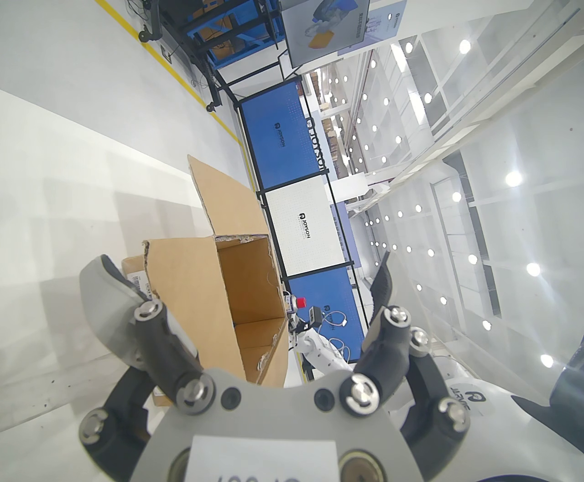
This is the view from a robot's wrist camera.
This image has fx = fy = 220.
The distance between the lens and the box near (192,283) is 0.22 metres.
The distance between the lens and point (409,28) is 2.63 metres.
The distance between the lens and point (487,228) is 4.04 metres.
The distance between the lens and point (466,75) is 3.34 metres.
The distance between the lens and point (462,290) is 4.99 metres.
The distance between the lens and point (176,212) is 0.47 metres.
